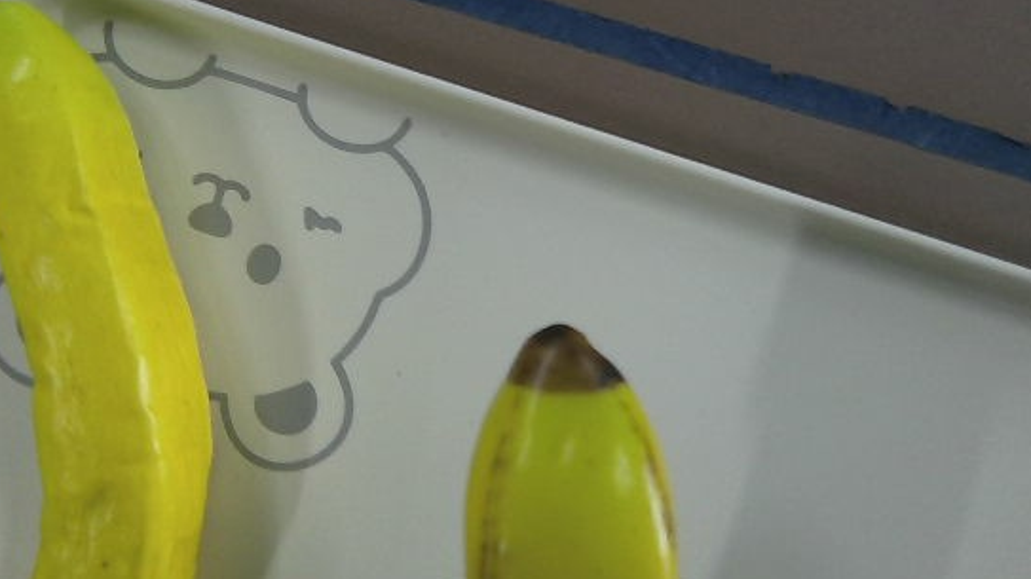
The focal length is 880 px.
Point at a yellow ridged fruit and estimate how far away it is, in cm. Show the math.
Location: (570, 515)
Endpoints: (471, 472), (665, 472)
Span in the image = 665 − 471 = 194 px
Physical span ≈ 2.9 cm
Depth = focal length × physical span / span in the image = 880 × 2.9 / 194 = 13.2 cm
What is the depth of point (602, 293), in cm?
23.0
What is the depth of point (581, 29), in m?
0.234
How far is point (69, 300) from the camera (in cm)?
20.2
